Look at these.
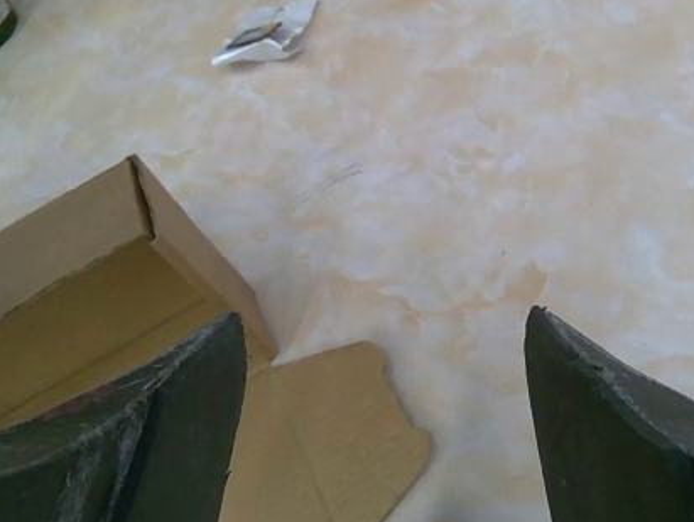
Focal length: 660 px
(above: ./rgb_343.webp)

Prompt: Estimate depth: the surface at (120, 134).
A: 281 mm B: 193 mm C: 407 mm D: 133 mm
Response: C: 407 mm

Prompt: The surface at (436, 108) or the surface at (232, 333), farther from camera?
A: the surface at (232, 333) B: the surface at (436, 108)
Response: B: the surface at (436, 108)

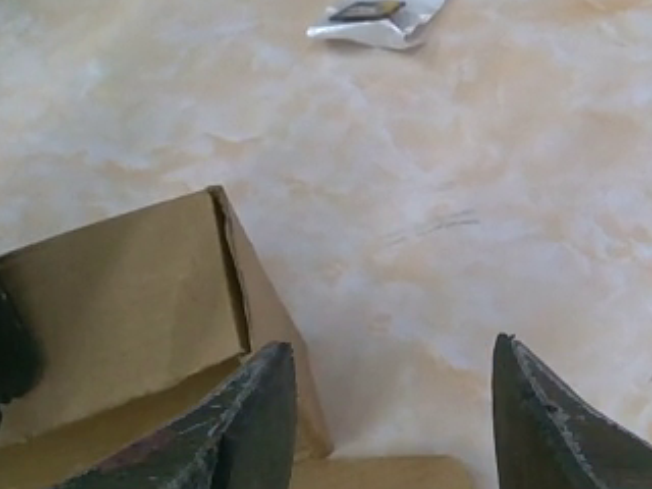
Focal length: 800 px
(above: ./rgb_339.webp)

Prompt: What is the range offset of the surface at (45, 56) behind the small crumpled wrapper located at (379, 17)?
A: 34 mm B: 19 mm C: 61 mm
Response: C: 61 mm

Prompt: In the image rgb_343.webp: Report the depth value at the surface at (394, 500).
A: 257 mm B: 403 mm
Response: A: 257 mm

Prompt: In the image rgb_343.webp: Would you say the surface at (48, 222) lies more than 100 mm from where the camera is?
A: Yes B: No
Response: A: Yes

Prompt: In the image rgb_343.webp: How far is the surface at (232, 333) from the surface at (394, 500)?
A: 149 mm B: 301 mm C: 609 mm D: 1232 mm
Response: A: 149 mm

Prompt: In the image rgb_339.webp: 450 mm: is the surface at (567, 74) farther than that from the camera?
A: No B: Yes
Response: A: No

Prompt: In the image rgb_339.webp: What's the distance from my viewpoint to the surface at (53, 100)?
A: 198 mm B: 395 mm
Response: B: 395 mm

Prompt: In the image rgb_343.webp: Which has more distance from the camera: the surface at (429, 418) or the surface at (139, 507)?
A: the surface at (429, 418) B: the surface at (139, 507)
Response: A: the surface at (429, 418)

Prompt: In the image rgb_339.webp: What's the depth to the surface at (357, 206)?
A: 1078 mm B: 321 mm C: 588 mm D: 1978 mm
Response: B: 321 mm

